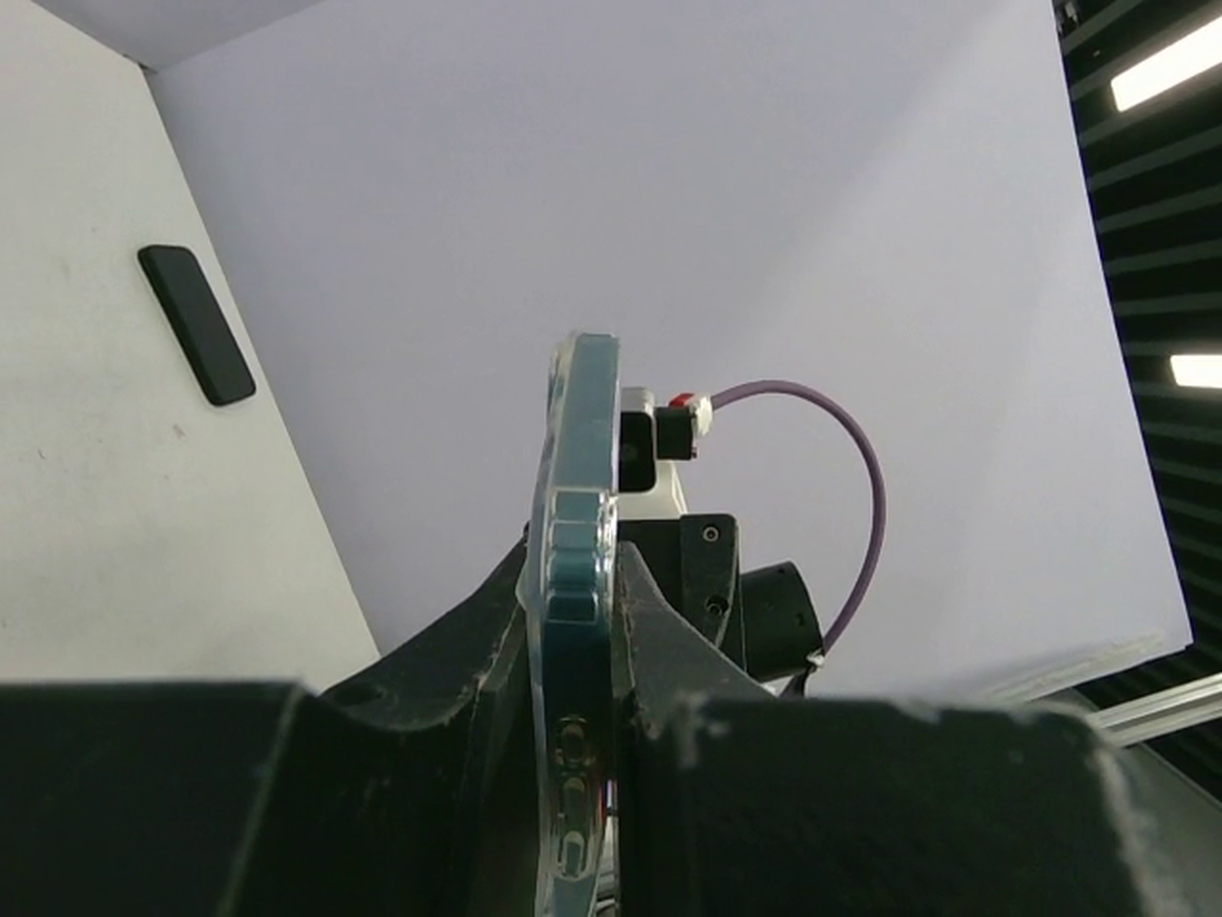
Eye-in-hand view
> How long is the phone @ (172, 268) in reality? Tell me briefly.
The estimate for the length of the phone @ (172, 268) is 152 millimetres.
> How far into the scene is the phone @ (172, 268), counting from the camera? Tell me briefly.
From the viewpoint of this photo, the phone @ (172, 268) is 674 millimetres away.
